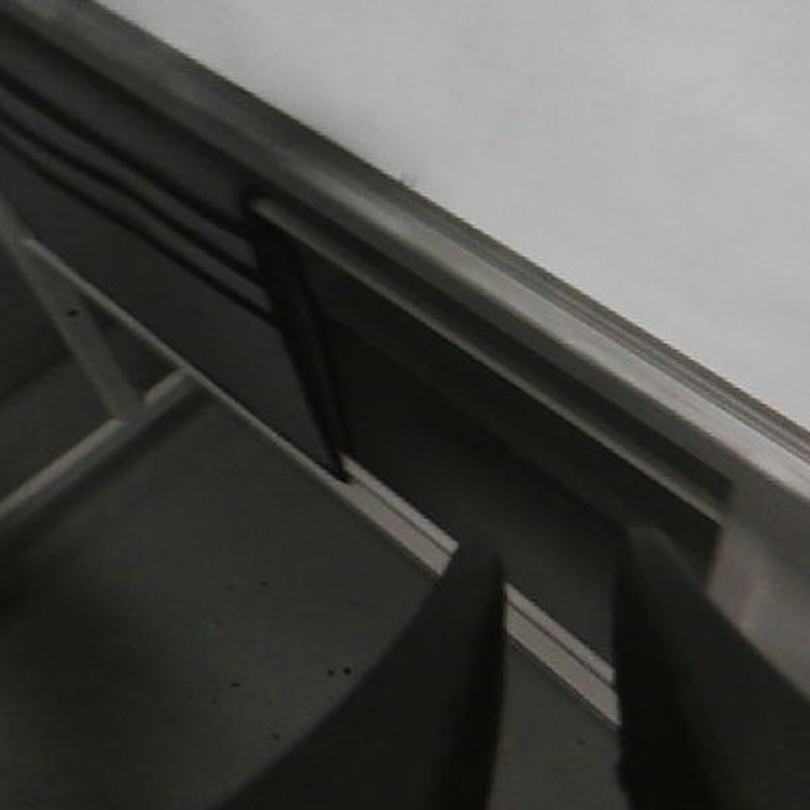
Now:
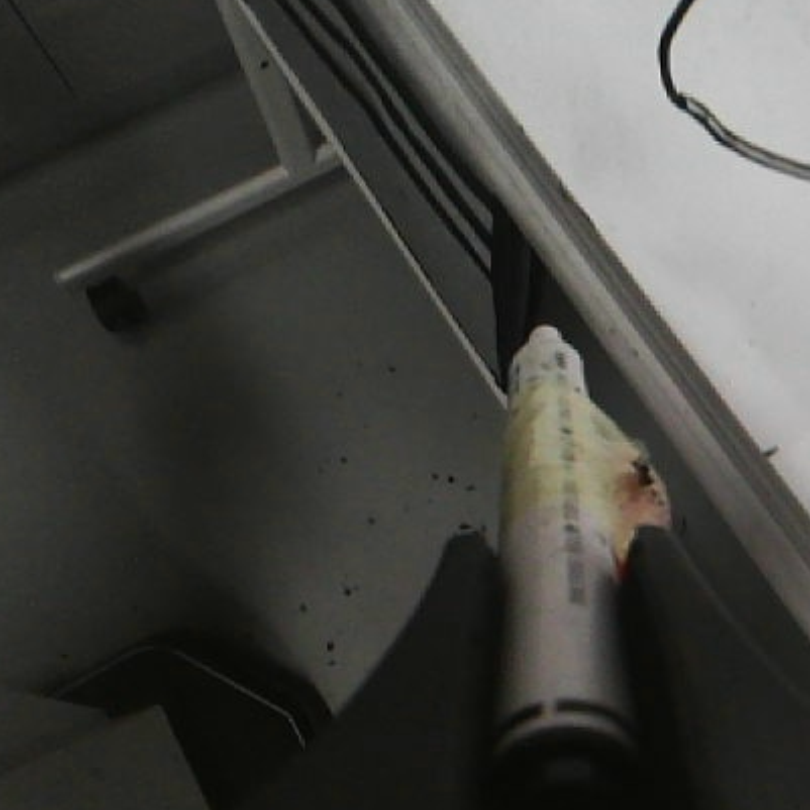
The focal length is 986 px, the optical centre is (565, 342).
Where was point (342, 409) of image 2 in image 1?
[222, 635]
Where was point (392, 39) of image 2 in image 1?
[109, 57]
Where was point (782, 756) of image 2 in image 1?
on the gripper
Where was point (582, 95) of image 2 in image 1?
[235, 24]
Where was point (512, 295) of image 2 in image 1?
[298, 335]
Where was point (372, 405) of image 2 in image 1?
[252, 622]
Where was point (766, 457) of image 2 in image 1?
[411, 196]
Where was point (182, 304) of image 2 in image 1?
[41, 583]
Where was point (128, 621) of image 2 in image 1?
out of view
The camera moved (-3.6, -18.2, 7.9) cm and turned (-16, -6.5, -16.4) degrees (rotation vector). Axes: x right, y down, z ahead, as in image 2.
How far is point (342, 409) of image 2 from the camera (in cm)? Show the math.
In image 1: (222, 635)
Lens distortion: small
With the camera's turn undone = (222, 635) rotated by (16, 6.5, 16.4) degrees = (324, 265)
Shift in y = 265 − 409 = -144 px
Pixels from centre = 265 − 342 = -77 px
Depth = (focal length × move down − pixels from centre × move ahead) ÷ shift = (986 × (-18.2) − (-77) × 7.9) ÷ (-144) = (-17945.2 − (-608.3)) ÷ (-144) = -17336.9 ÷ (-144) = 120.4 cm
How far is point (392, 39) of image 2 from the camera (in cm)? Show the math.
In image 1: (109, 57)
Lens distortion: small
With the camera's turn undone = (109, 57) rotated by (16, 6.5, 16.4) degrees = (330, -374)
Shift in y = -374 − 39 = -413 px
Pixels from centre = -374 − 342 = -716 px
Depth = (focal length × move down − pixels from centre × move ahead) ÷ shift = (986 × (-18.2) − (-716) × 7.9) ÷ (-413) = (-17945.2 − (-5656.4)) ÷ (-413) = -12288.8 ÷ (-413) = 29.8 cm
